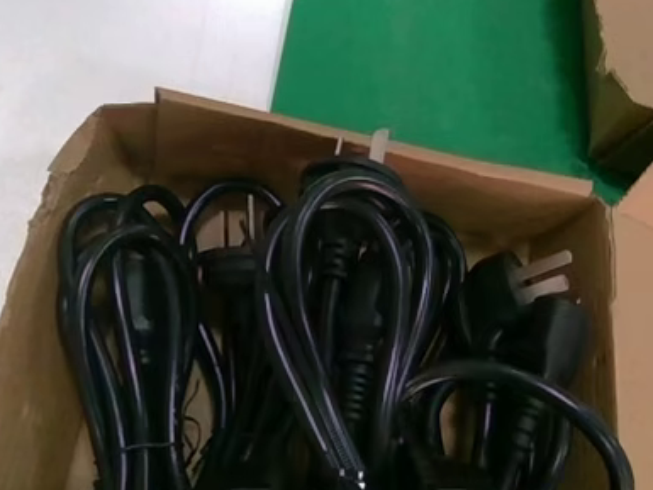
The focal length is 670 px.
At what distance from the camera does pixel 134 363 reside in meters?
0.220

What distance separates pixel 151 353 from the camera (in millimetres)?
228

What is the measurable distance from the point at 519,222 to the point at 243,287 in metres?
0.126

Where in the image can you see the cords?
[334,316]

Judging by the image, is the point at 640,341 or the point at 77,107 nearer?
the point at 640,341

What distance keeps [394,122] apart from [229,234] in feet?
0.341

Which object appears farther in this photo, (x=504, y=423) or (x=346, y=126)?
(x=346, y=126)

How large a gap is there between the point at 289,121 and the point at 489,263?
0.100 meters

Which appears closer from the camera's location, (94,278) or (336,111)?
(94,278)

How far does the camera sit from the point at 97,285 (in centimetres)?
23.0

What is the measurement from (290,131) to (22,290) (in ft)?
0.355

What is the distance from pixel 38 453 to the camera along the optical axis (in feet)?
0.723

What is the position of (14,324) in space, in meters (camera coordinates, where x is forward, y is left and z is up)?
(0.213, 0.102, -0.026)

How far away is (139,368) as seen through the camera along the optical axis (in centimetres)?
22.2

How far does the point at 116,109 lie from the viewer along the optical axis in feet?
0.797

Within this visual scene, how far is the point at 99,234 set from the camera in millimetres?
244

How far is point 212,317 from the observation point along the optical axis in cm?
25.8

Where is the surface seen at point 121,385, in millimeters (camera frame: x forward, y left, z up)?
(218, 68, -46)
